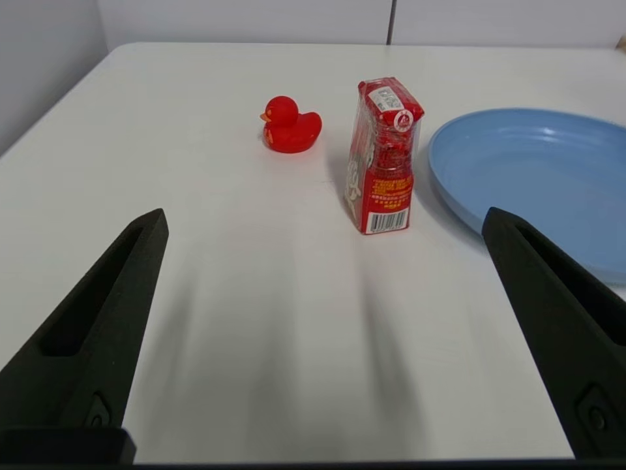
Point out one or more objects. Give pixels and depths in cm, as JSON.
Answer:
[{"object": "milk", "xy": [383, 157], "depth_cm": 24.8}]

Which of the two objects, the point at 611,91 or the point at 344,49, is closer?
the point at 611,91

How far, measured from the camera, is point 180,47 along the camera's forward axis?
564mm

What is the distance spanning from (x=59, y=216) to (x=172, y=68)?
285mm

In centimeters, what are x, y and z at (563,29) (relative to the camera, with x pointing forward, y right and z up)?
(58.4, 34.1, 28.0)

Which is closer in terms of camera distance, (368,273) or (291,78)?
(368,273)

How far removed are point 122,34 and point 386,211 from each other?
50.6 cm

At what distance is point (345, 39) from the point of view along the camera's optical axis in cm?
58.1

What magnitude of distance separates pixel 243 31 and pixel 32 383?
59.2 cm

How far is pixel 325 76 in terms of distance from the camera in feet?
1.619

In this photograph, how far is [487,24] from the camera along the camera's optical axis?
574 mm

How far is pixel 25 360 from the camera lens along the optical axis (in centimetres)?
6.9

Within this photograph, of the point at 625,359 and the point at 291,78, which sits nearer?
the point at 625,359

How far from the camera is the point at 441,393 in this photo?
0.658ft

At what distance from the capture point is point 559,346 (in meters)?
0.089

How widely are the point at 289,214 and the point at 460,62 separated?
376 millimetres

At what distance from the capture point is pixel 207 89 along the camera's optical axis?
46.1 centimetres

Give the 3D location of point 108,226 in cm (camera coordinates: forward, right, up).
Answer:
(28.5, -14.1, 0.6)
